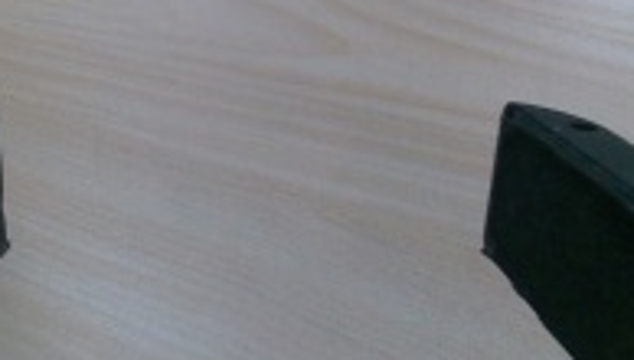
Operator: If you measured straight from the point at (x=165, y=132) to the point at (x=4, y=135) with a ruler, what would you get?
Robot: approximately 1.8 in
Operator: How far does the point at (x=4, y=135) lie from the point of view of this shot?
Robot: approximately 7.5 in
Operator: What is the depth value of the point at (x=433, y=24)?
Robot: approximately 8.7 in
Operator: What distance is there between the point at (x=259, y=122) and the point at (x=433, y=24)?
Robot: approximately 2.5 in
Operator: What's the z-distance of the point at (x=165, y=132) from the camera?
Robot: approximately 7.7 in
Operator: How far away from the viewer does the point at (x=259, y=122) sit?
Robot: approximately 7.8 in
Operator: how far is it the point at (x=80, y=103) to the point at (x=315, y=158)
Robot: approximately 2.8 in
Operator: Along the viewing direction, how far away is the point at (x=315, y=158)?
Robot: approximately 7.5 in
